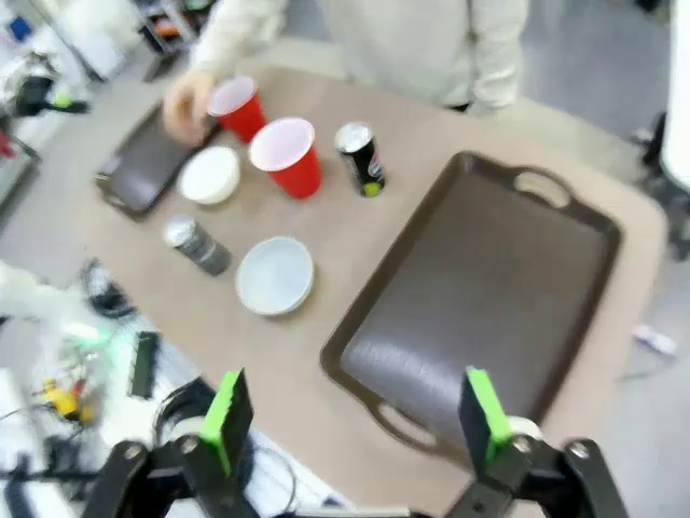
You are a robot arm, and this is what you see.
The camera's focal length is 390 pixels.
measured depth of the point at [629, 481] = 94.2 cm
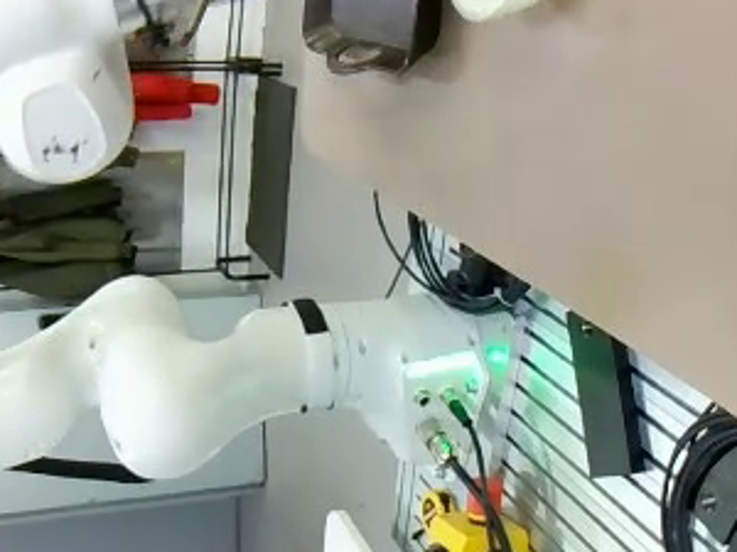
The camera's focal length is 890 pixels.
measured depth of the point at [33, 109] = 51.3 cm
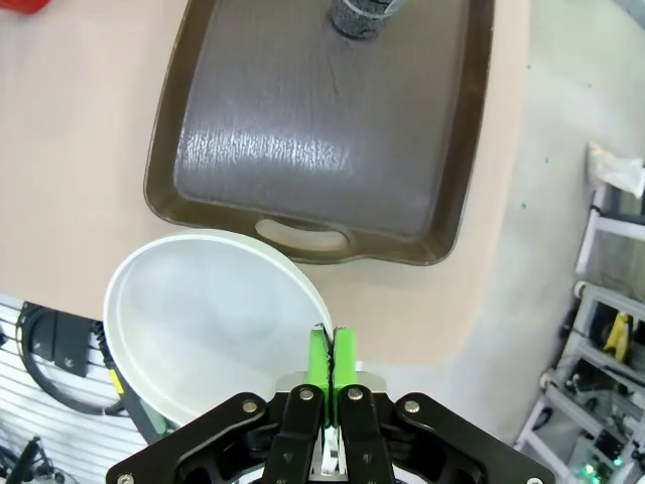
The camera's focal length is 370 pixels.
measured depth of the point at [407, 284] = 36.3 cm
